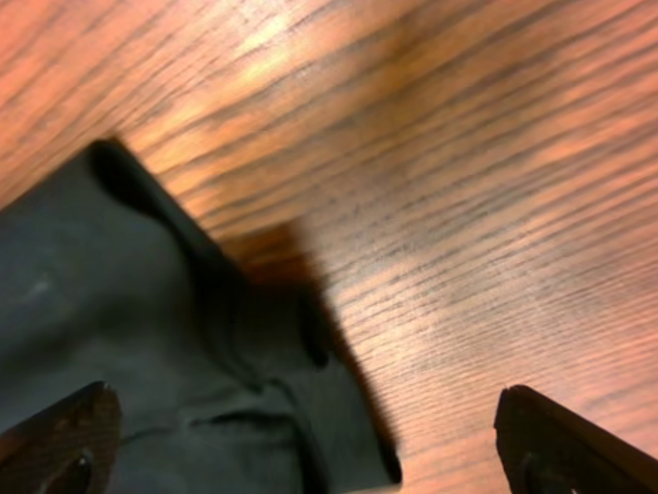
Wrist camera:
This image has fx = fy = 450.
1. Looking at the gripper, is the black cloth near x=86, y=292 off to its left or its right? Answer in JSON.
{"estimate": "left"}
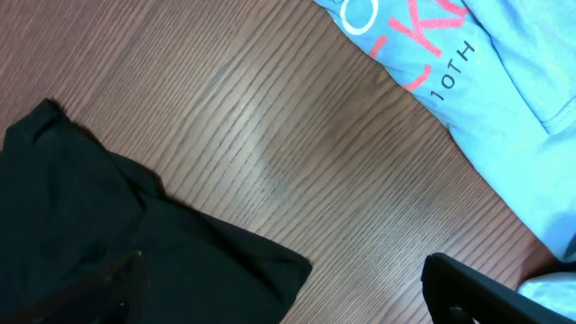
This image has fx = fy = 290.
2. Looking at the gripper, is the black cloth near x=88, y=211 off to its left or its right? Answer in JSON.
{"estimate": "left"}
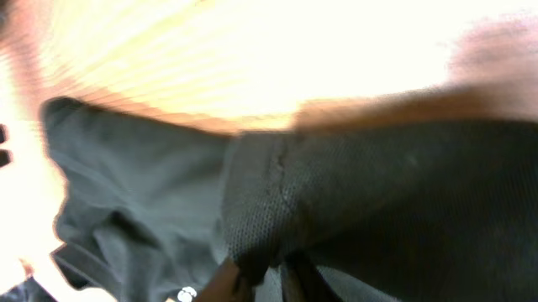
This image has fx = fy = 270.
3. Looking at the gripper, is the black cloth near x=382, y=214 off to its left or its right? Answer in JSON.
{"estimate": "right"}
